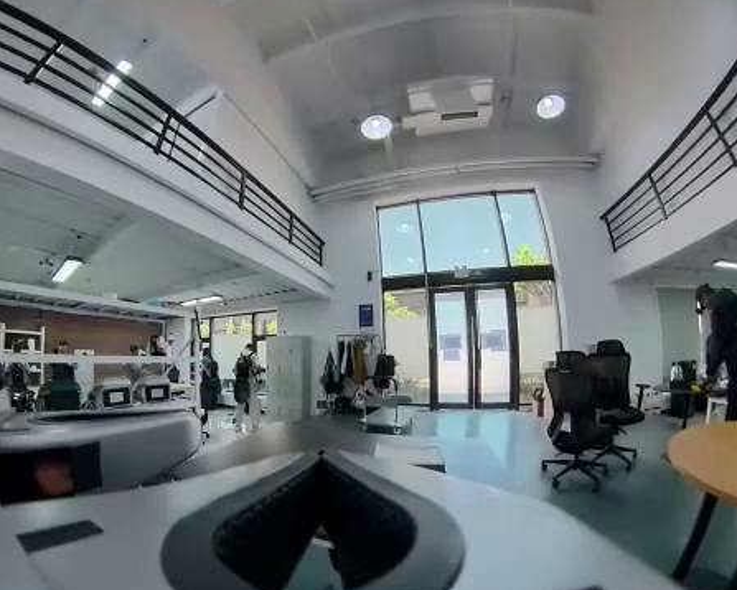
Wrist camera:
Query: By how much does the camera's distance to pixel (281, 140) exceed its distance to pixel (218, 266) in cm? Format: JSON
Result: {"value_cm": 72}
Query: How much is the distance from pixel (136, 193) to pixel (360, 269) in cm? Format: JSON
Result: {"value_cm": 430}
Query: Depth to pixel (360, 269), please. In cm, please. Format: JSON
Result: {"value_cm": 539}
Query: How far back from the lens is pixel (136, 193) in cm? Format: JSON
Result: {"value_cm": 145}
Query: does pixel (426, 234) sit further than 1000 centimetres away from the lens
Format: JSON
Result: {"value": false}
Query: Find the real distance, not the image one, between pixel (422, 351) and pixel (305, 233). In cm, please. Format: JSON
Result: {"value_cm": 345}
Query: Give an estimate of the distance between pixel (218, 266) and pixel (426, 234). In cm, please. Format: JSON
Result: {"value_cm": 428}
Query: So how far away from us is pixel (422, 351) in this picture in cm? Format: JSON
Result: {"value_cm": 506}
